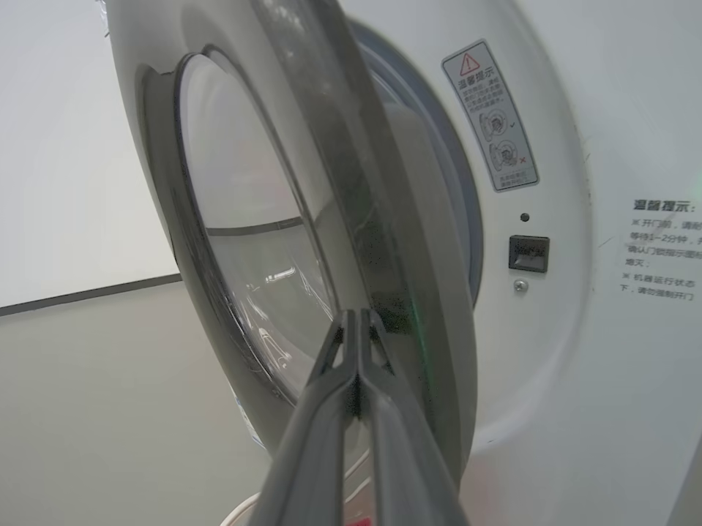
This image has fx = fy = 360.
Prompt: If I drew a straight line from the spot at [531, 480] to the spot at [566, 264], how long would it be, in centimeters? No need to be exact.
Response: 18 centimeters.

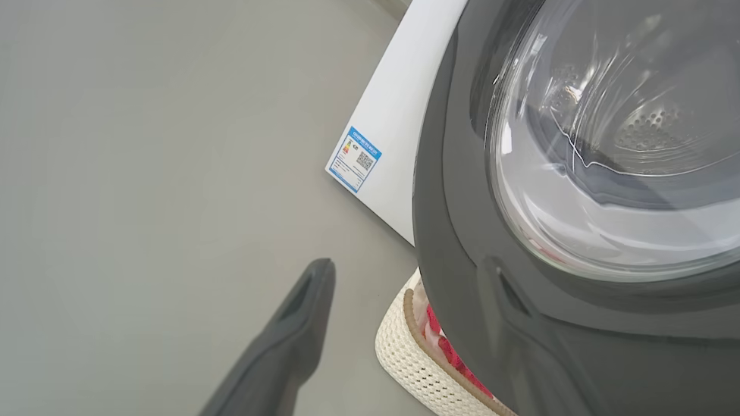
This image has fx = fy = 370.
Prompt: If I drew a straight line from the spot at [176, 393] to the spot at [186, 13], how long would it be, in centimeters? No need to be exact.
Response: 68 centimeters.

